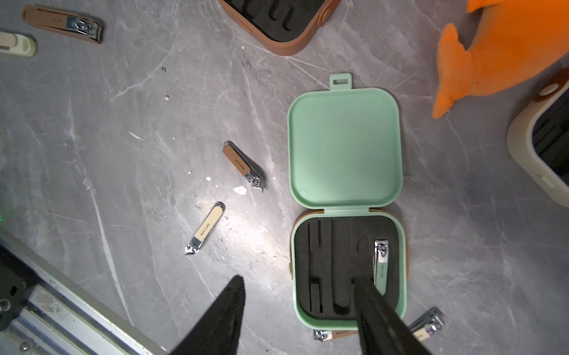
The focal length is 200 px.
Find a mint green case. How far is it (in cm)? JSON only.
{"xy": [344, 135], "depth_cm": 20.2}
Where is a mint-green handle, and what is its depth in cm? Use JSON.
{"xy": [342, 77], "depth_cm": 19.7}
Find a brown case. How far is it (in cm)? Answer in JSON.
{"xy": [283, 48], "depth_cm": 18.8}
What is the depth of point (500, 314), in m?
0.200
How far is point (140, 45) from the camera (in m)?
0.212
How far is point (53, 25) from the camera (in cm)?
20.6
